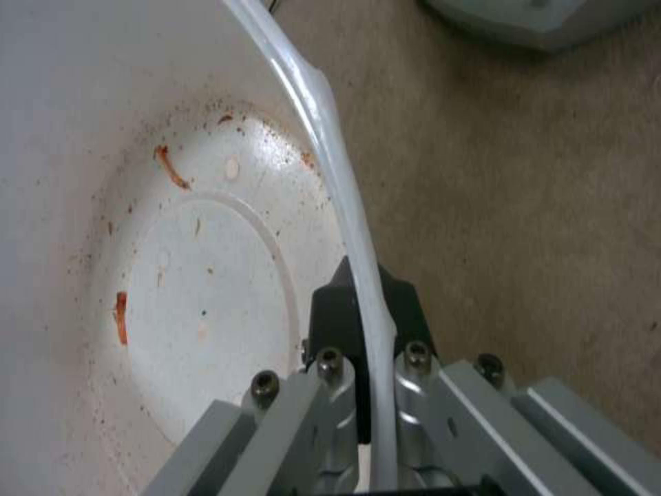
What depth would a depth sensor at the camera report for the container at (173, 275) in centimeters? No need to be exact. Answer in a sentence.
The container at (173, 275) lies at roughly 21 cm from the camera.
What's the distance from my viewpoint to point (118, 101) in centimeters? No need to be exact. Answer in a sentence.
From where the picture was taken, point (118, 101) is about 18 cm away.
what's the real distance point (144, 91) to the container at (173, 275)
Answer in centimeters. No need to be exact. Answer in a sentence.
The actual distance between point (144, 91) and the container at (173, 275) is close to 8 cm.
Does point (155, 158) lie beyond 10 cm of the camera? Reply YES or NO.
YES
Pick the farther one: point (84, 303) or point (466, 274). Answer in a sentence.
Seen from the camera, of point (84, 303) and point (466, 274) the further one is point (466, 274).
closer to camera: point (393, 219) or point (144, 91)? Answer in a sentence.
Comparing point (393, 219) with point (144, 91), the nearer to the camera is point (144, 91).
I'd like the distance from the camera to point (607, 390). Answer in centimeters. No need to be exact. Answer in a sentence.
The camera is separated from point (607, 390) by 61 cm.
